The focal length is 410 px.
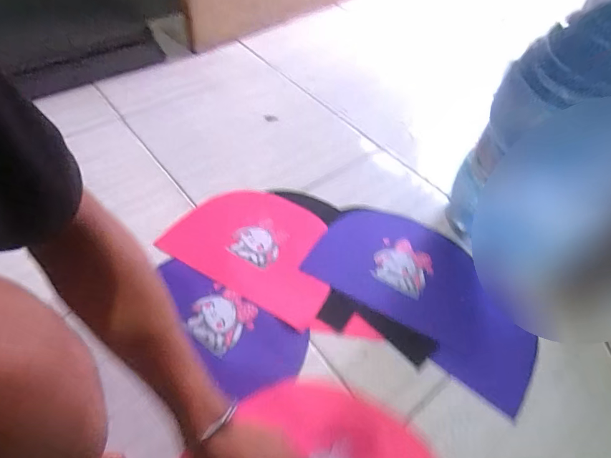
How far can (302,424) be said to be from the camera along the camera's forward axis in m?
0.514

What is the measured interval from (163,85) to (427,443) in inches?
35.95

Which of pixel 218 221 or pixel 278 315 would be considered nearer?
pixel 278 315

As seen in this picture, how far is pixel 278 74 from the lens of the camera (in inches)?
40.73

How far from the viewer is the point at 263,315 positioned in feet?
1.976

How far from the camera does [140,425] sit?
48.3 cm

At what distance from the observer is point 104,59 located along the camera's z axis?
0.946 metres

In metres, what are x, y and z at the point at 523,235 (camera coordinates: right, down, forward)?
(0.368, 0.012, 0.692)

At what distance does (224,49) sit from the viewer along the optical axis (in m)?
1.081

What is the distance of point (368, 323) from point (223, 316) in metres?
0.213

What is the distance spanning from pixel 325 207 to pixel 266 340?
285mm

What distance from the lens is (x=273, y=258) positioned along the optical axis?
67.2 centimetres

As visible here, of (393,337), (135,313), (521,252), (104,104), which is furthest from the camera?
(104,104)

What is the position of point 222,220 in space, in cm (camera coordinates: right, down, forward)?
(-14.6, -1.6, 71.7)

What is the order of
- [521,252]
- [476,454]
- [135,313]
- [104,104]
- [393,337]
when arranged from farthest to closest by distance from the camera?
[104,104] → [521,252] → [393,337] → [476,454] → [135,313]

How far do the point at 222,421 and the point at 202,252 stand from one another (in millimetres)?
344

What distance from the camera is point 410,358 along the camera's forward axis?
57.6cm

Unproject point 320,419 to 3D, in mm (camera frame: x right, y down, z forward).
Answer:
(19, 243, 520)

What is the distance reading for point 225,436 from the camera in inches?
14.30

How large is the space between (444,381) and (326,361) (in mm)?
163

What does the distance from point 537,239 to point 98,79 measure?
98.0 centimetres

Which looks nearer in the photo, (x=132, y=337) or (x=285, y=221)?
(x=132, y=337)

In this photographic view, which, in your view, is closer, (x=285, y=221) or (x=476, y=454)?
(x=476, y=454)
